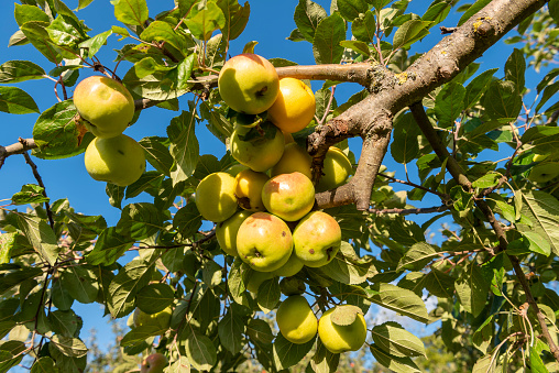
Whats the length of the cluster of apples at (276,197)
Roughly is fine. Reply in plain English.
Roughly 0.34 m.
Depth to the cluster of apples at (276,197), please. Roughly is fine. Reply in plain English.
0.54 m.
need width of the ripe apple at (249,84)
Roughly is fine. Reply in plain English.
Around 0.07 m across.
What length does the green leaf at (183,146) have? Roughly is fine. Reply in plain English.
close to 0.08 m
